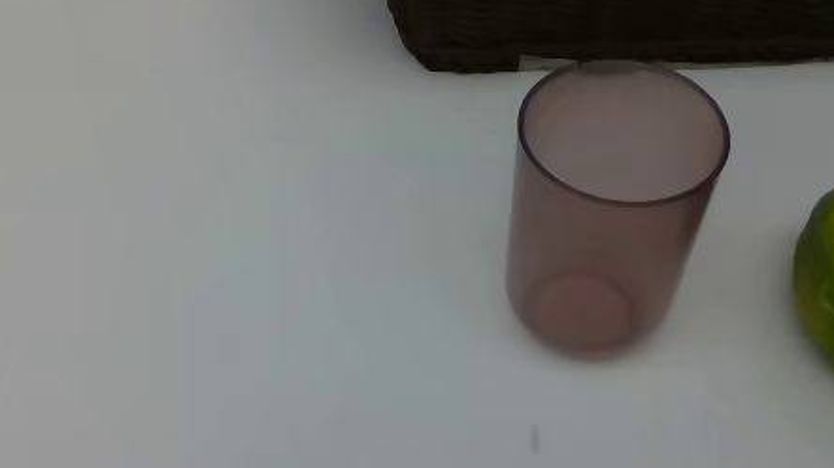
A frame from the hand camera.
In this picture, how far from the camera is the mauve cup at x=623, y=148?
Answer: Approx. 39.4cm.
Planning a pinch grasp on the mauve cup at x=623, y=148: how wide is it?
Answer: Approx. 6.2cm.
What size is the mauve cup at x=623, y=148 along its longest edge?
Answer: Approx. 10.5cm.
